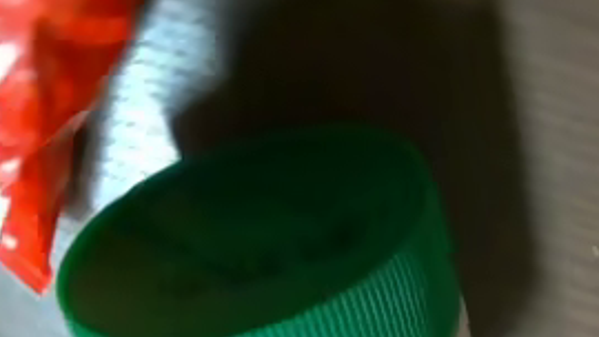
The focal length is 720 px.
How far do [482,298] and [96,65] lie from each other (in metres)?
0.099

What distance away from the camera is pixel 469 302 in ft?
0.550

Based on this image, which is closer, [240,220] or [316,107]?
[240,220]

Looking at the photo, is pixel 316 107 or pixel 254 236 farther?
pixel 316 107

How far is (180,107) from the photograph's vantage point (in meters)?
0.151

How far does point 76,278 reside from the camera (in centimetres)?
11.9

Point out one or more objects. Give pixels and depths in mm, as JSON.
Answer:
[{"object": "green lid", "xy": [254, 295], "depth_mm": 104}]

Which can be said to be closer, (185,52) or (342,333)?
(342,333)

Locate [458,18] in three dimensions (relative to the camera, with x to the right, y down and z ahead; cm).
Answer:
(3.0, -2.8, 13.7)

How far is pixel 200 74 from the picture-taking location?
147 millimetres

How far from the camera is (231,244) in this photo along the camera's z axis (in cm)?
11.7

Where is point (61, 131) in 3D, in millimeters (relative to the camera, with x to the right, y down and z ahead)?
(-45, -7, 134)

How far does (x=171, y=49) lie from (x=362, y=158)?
0.152ft

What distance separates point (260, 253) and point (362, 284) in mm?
19

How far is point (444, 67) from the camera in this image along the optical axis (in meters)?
0.142

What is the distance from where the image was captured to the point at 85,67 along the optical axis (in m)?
0.129

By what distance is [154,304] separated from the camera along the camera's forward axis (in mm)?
108

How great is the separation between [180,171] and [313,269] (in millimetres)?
47
